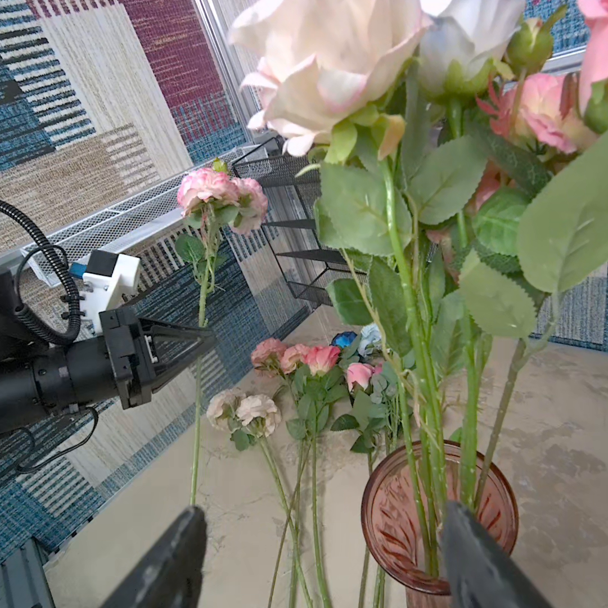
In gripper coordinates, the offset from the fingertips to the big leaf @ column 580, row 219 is 0.11 metres to the right, 0.05 metres up and 0.11 metres forward.
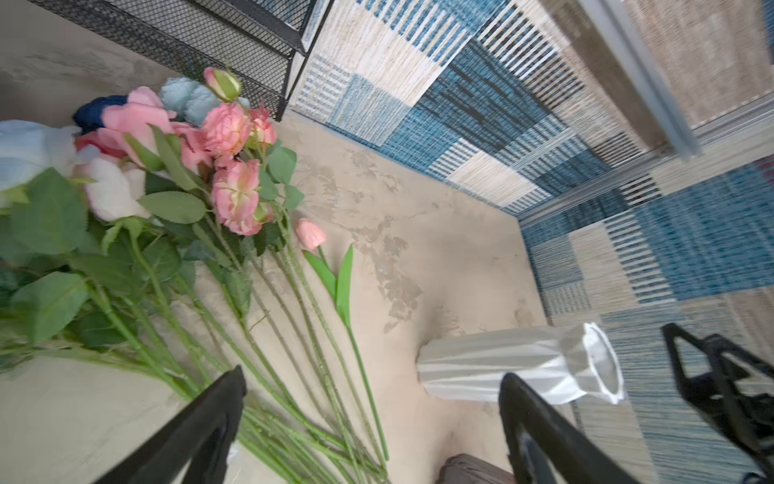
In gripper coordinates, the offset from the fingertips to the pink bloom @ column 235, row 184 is 0.14 metres to the left, 0.01 metres up and 0.20 metres forward.
